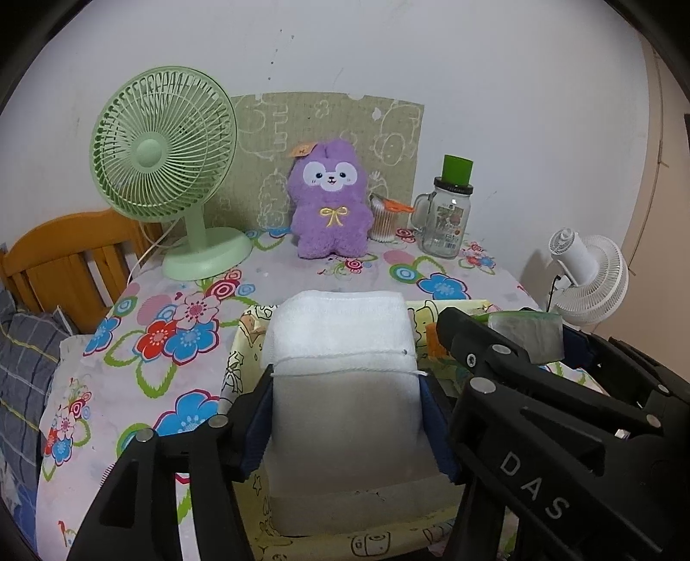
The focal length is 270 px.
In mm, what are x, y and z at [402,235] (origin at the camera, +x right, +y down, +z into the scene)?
(114, -137, 536)

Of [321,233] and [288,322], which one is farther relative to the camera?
[321,233]

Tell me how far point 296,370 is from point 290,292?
10.69 inches

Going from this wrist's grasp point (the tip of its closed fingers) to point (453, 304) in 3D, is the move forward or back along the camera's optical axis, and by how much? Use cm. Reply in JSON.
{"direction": "forward", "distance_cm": 6.6}

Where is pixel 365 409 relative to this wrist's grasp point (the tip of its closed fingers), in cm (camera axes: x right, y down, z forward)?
(0.7, 0.4, -3.9)

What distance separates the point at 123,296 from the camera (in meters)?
0.324

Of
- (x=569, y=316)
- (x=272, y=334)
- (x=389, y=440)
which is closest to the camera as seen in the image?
(x=389, y=440)

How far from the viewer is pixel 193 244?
39.1cm

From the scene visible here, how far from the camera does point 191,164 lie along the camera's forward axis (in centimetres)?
24.7

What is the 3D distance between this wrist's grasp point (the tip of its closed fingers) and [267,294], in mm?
251

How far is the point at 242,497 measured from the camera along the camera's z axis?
3.69 inches

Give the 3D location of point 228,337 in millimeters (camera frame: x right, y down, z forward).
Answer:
(-138, 42, 284)

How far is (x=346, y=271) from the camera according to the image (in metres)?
0.409

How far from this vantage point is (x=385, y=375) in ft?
0.326

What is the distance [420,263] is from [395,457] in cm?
39.6

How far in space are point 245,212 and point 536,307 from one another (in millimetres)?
584

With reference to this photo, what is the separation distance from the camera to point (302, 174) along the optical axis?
1.329 feet

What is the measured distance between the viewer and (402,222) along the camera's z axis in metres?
0.525

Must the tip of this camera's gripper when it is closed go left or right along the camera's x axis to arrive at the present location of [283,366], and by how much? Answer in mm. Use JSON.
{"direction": "left", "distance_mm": 24}

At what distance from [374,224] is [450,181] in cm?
16.3

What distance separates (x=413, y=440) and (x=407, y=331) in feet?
0.161

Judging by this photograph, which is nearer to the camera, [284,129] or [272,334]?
[272,334]

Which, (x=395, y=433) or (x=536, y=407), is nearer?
(x=536, y=407)

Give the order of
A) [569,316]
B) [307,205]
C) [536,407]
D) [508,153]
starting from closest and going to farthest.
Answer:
[536,407], [307,205], [508,153], [569,316]

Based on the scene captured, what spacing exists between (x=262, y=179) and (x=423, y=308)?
432 mm

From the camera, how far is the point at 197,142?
232mm

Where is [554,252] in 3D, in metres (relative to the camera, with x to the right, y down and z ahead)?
(0.543, -0.129, 0.531)
